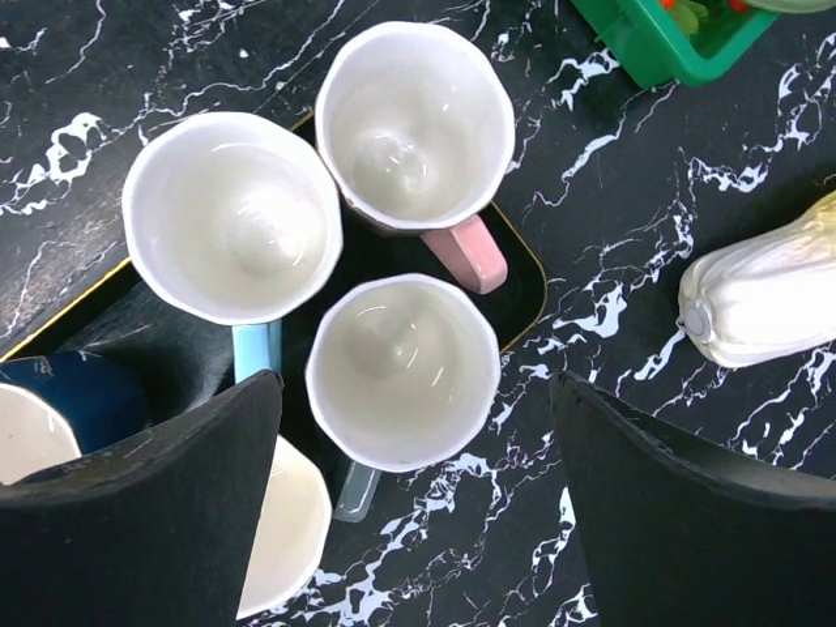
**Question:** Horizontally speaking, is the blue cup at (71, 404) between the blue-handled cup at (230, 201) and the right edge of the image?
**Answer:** No.

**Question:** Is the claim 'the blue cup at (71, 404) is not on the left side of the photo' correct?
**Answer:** No.

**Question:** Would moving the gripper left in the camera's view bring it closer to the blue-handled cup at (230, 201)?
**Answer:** Yes.

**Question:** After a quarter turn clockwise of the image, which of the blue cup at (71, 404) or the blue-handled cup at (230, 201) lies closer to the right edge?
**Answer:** The blue-handled cup.

